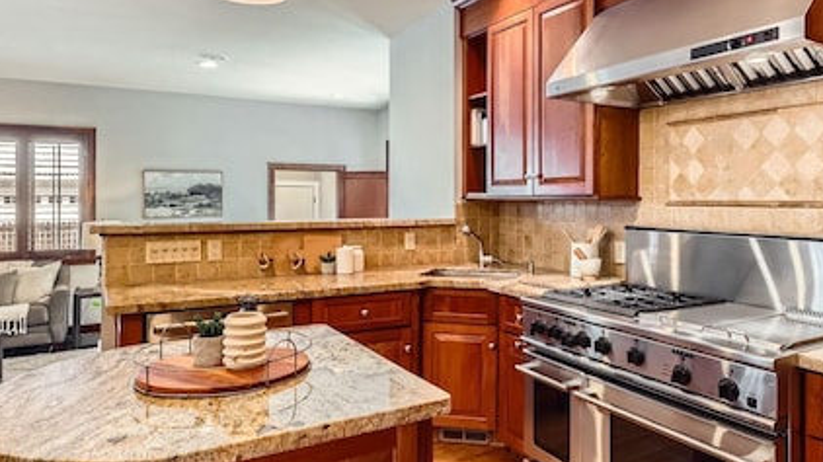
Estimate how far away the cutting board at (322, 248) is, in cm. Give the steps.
Opposite edges: (318, 231), (318, 273)
Real size ≈ 23.4 cm
Size in pixels = 273 - 231 = 42 px
Focal length ≈ 620 px
Distance from the camera = focal length · real size / size in pixels = 620 · 23.4 / 42 = 345.4 cm
